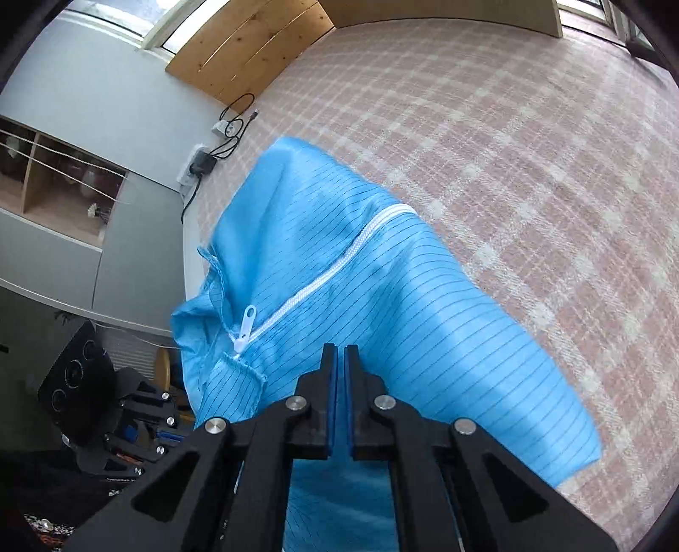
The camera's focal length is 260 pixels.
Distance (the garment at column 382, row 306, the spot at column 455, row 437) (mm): 71
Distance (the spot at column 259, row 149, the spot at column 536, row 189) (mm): 459
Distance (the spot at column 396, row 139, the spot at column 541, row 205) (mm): 155
